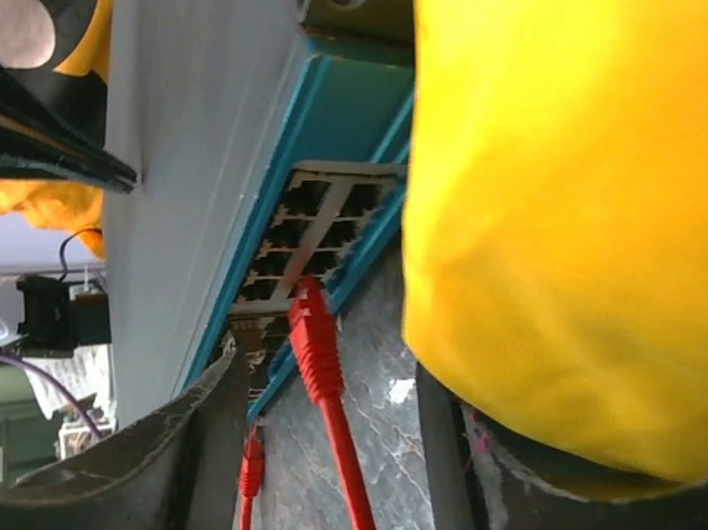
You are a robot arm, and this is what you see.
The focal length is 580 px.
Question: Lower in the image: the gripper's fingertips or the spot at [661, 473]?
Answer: the spot at [661, 473]

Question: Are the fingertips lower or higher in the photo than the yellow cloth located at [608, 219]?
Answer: lower

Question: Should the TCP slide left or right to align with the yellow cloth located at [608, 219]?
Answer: right

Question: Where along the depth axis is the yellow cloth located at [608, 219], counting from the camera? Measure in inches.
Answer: 2.4 inches

